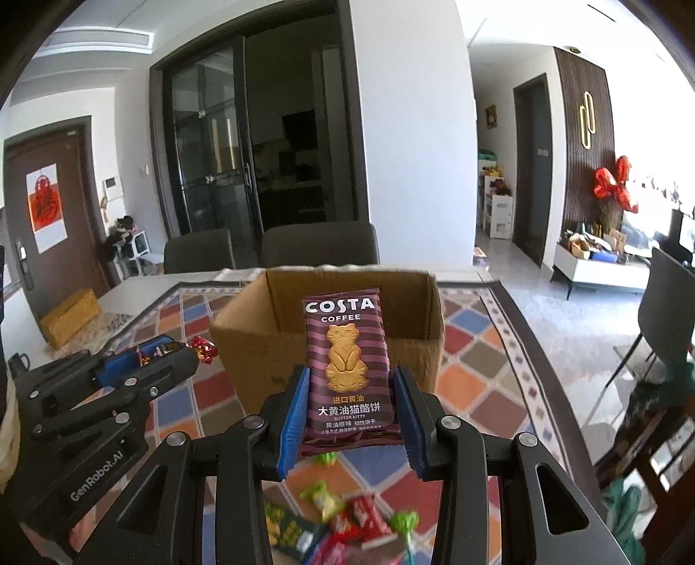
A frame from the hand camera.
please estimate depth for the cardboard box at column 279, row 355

240 mm

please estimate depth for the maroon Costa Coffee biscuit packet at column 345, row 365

122 mm

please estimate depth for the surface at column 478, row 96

3136 mm

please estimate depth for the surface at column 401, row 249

1491 mm

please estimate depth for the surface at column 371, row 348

128 mm

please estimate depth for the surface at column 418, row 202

1343 mm

